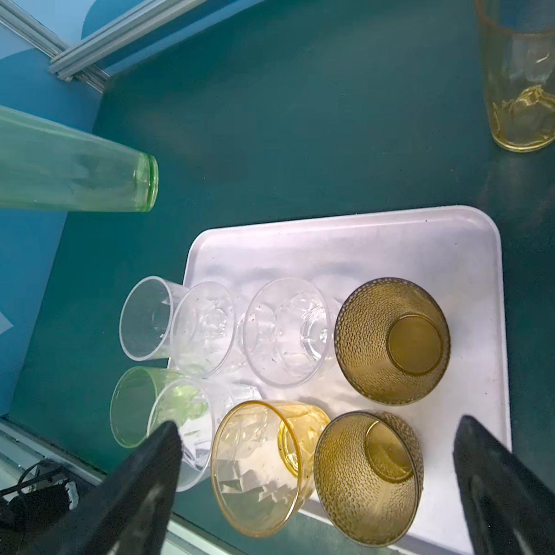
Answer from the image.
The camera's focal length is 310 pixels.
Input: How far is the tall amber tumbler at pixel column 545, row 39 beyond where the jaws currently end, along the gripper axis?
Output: About 15.5 cm.
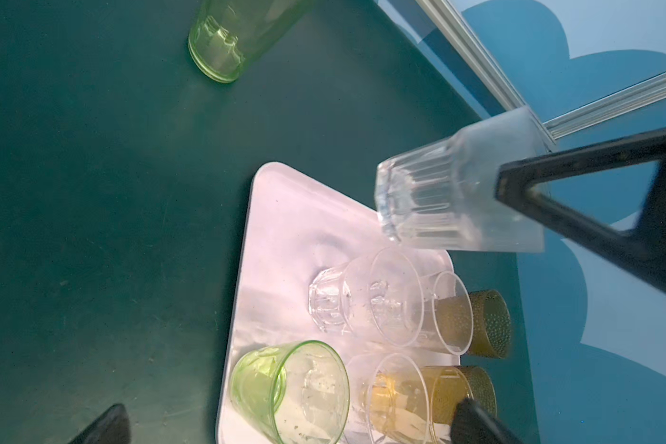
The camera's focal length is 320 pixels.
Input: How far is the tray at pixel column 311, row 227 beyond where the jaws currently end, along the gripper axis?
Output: About 25.5 cm.
